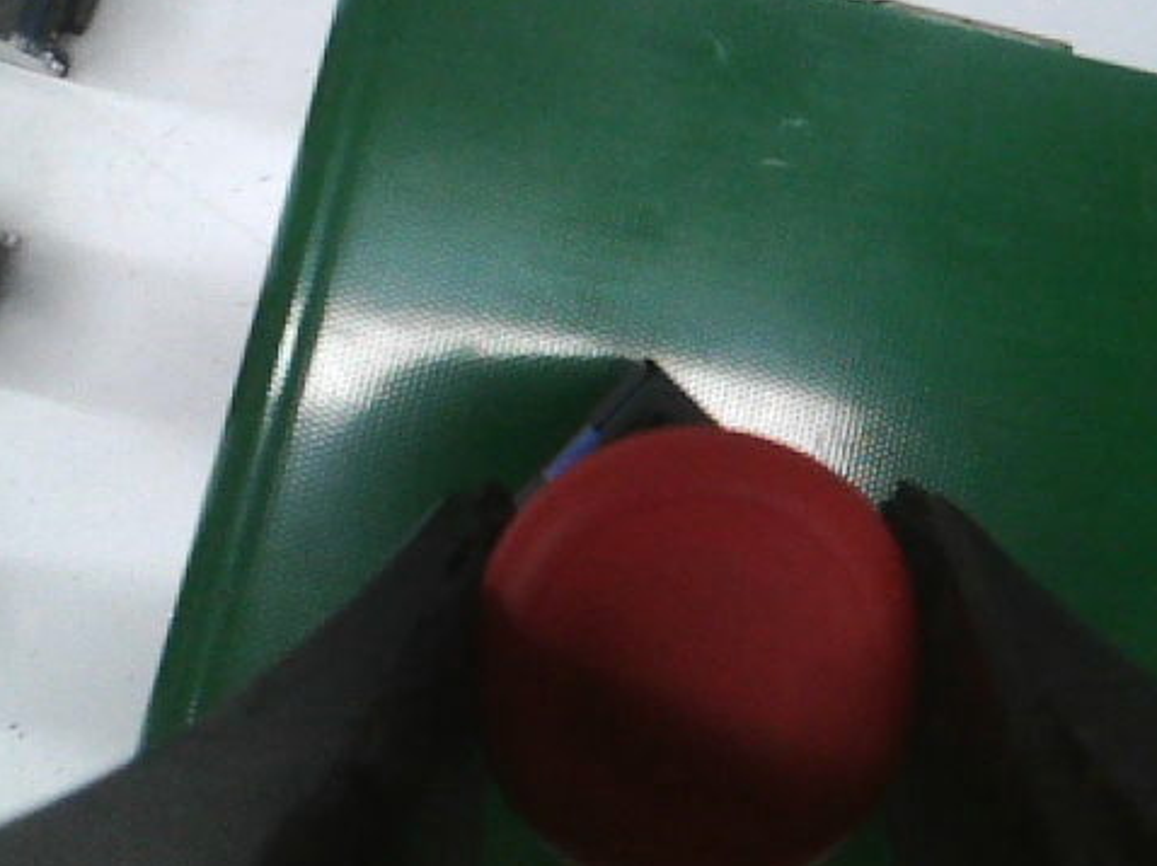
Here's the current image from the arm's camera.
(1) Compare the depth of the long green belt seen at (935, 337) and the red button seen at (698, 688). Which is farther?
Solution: long green belt
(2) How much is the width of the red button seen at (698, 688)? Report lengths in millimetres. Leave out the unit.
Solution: 38
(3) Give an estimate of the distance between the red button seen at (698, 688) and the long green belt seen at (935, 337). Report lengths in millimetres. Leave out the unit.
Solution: 95
